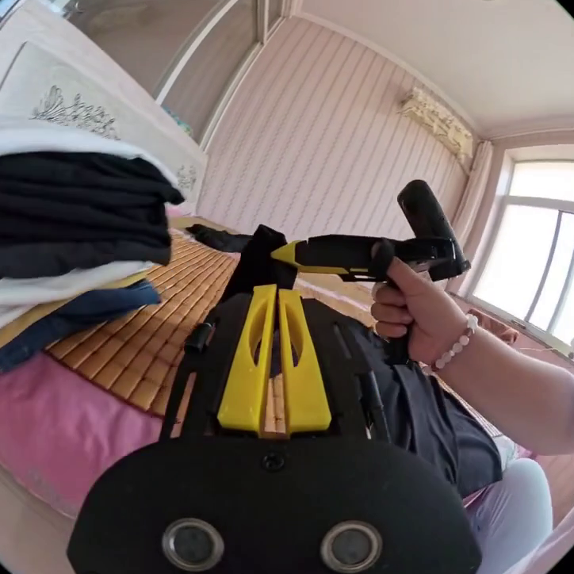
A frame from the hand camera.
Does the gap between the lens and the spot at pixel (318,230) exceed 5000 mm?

No

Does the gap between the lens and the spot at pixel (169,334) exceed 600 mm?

No

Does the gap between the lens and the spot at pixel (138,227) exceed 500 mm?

No

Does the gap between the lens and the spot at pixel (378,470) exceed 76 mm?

No

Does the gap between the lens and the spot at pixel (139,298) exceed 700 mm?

No

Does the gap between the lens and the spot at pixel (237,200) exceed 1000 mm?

Yes

